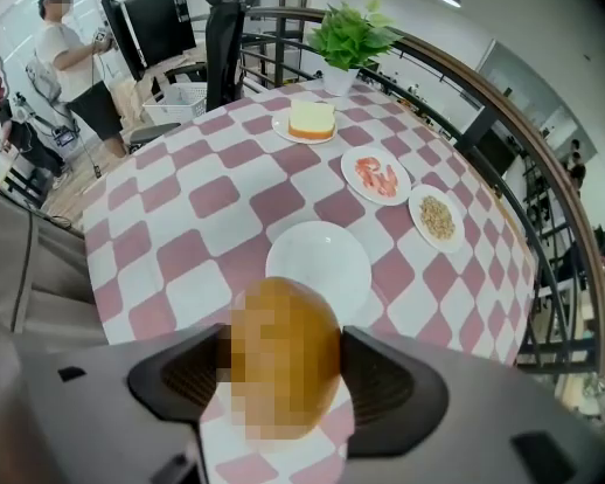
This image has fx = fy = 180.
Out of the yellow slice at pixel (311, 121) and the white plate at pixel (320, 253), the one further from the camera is the yellow slice.
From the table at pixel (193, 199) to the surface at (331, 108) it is 37.6cm.
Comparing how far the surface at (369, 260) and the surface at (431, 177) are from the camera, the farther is the surface at (431, 177).
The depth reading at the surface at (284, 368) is 7.7cm.
